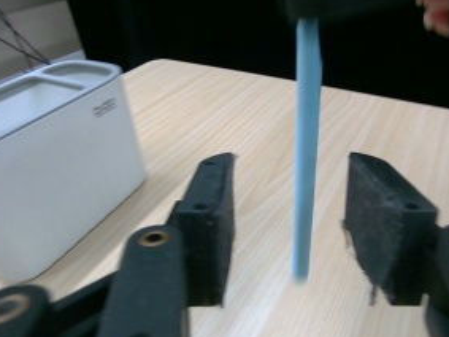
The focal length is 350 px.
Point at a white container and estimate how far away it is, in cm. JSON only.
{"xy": [35, 167], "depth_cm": 22.4}
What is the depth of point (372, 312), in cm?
22.3
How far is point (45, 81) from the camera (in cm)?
27.7
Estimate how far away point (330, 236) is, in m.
0.28
